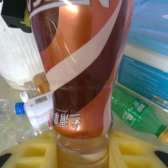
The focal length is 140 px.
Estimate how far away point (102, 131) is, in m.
0.074
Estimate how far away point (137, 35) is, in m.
0.255
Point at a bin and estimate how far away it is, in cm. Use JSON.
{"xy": [4, 50], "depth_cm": 31.5}
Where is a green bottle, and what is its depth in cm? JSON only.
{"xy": [136, 114], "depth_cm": 28.0}
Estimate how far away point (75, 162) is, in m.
0.071
